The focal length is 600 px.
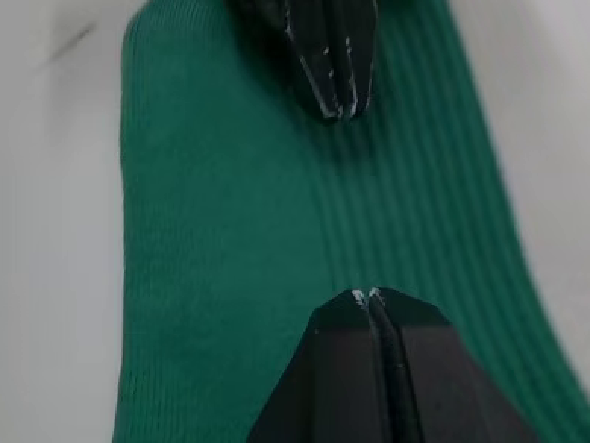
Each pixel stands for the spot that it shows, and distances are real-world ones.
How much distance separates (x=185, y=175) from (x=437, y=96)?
0.174 ft

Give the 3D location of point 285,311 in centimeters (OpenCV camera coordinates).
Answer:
(-0.2, 1.6, 10.2)

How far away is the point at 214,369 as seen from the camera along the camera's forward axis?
9.7 cm

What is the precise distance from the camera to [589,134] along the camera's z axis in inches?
4.49

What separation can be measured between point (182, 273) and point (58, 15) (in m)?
0.10

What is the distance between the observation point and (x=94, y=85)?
5.79 inches

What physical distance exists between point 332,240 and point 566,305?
41mm

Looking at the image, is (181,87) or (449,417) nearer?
(449,417)

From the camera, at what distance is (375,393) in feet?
0.21

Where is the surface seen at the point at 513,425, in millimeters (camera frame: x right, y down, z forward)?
(24, 22, 63)

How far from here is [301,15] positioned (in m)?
0.11

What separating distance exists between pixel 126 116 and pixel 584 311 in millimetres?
101

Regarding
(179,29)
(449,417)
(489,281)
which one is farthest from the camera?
(179,29)

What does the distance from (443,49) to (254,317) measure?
7.0 centimetres

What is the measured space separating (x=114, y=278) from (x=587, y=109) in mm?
98

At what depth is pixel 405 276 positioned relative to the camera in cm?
10.2

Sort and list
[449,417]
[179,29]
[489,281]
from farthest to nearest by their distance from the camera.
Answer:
[179,29] → [489,281] → [449,417]

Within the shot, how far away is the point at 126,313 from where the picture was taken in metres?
0.11

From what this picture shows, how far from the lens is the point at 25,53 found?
160 mm

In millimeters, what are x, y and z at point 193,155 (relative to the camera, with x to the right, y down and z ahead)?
(-20, -13, 121)

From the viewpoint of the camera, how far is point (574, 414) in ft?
0.27

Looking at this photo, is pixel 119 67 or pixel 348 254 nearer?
pixel 348 254

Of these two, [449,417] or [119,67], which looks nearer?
[449,417]
